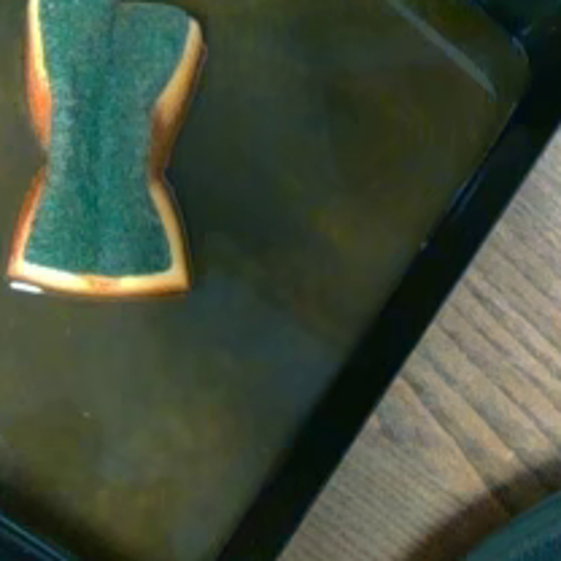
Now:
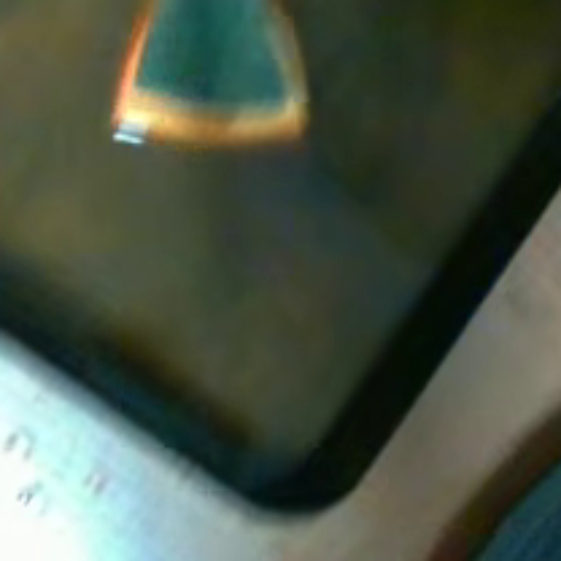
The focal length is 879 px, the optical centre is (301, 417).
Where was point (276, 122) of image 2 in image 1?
[162, 274]
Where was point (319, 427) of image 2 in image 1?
[209, 553]
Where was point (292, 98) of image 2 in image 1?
[175, 254]
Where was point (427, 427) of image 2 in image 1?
[312, 549]
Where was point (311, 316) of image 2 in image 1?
[200, 449]
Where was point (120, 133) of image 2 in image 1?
[15, 282]
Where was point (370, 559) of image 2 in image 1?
out of view
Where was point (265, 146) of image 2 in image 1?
[153, 295]
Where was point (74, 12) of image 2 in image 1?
out of view
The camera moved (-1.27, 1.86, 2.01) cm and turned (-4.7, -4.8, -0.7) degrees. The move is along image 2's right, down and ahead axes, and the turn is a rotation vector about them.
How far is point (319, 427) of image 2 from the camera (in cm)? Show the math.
Same point in image 1: (209, 553)
Lens distortion: small
Without the rotation = (209, 553) rotated by (4.7, 4.8, 0.7) degrees = (282, 479)
Parallax in y = 479 - 427 = 52 px
Pixels from centre = 479 - 417 = 62 px
Depth = (focal length * move down - pixels from centre * move ahead) / parallax = (879 * 1.86 - 62 * 2.01) / 52 = (1634.94 - 124.62) / 52 = 1510.32 / 52 = 29.0 cm
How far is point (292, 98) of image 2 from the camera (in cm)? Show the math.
Same point in image 1: (175, 254)
Lens distortion: small
Without the rotation = (175, 254) rotated by (4.7, 4.8, 0.7) degrees = (250, 179)
Parallax in y = 179 - 98 = 81 px
Pixels from centre = 179 - 417 = -238 px
Depth = (focal length * move down - pixels from centre * move ahead) / parallax = (879 * 1.86 - (-238) * 2.01) / 81 = (1634.94 - (-478.38)) / 81 = 2113.32 / 81 = 26.1 cm
